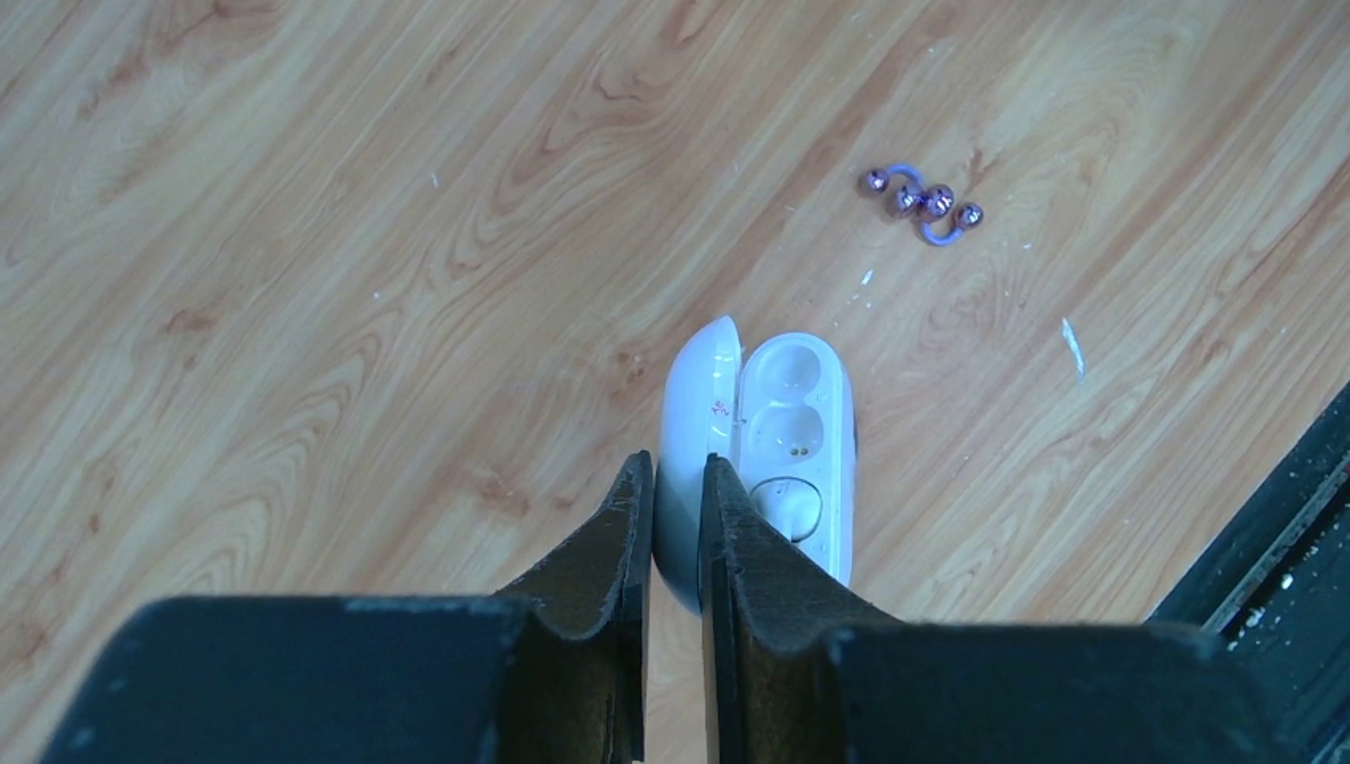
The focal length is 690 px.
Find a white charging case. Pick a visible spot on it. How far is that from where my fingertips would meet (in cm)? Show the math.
Where the fingertips would meet: pixel (681, 469), depth ≈ 14.9 cm
White charging case: pixel (761, 414), depth ≈ 15.2 cm
Forward = object depth − fingertip depth = 15.2 − 14.9 = 0.3 cm
Right of the fingertips ≈ 1.8 cm
Down from the fingertips ≈ -1.2 cm
Straight-line distance = √(forward² + right² + down²) = √(0.3² + 1.8² + (-1.2)²) = 2.2 cm
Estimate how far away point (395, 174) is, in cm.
34.3
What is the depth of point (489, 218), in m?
0.34
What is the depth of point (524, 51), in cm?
34.0
